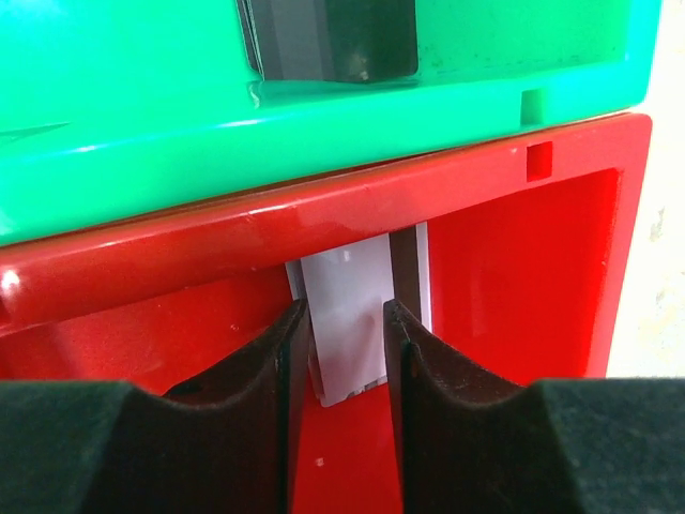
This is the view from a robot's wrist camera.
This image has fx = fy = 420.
Query: Point <661, 31> is how far from point <358, 17>, in cm?
Result: 16.6 cm
Query: Depth of point <626, 120> from the viewer, in cm?
Result: 8.5 cm
Query: What's the depth of point <126, 349> in this frame, in cm?
Result: 13.1 cm
Query: Point <439, 135> — depth, in cm?
Result: 6.9 cm
Query: What's the depth to point <378, 210>, in cm?
Result: 6.6 cm
